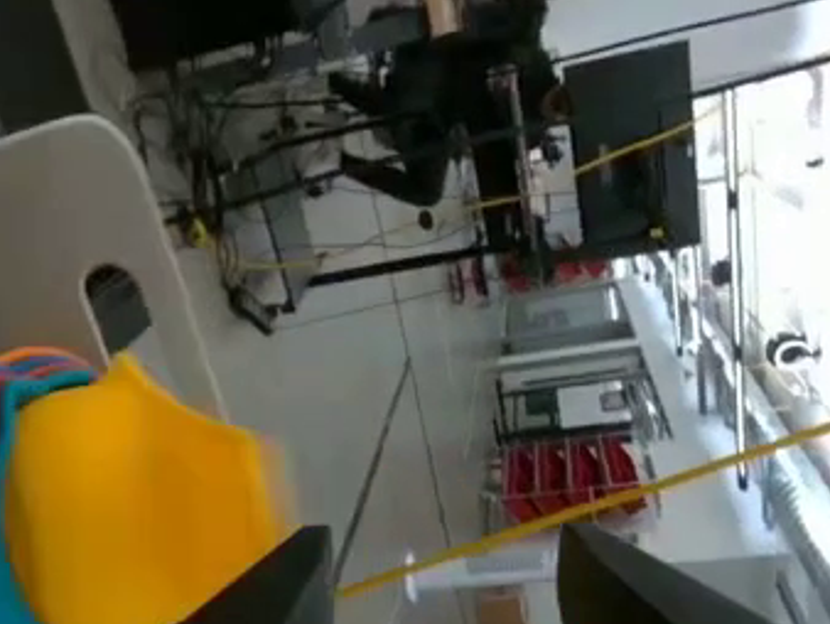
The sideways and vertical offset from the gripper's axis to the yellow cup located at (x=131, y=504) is 0.064 m left and 0.025 m down.
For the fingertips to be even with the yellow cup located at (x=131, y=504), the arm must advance 0.064 m.
